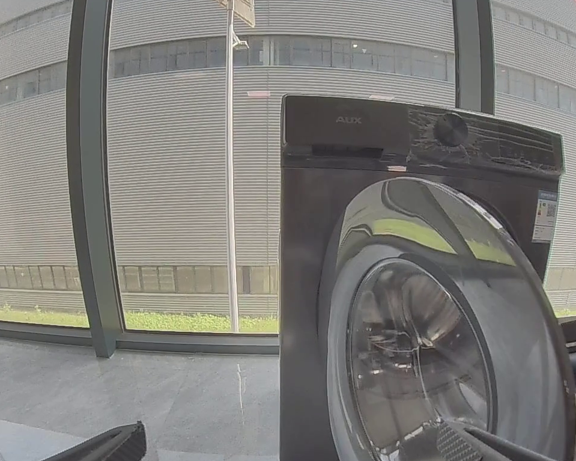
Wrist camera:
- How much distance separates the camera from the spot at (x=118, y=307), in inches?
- Around 48.6 inches.
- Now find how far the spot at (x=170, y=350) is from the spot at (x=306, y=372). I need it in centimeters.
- Around 86.0 centimeters.
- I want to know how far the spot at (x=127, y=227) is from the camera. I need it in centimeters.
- Around 120.3 centimeters.
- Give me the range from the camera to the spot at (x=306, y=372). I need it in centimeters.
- Around 58.0 centimeters.
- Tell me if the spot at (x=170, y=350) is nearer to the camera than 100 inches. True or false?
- True.
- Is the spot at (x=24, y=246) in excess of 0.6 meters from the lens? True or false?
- True.
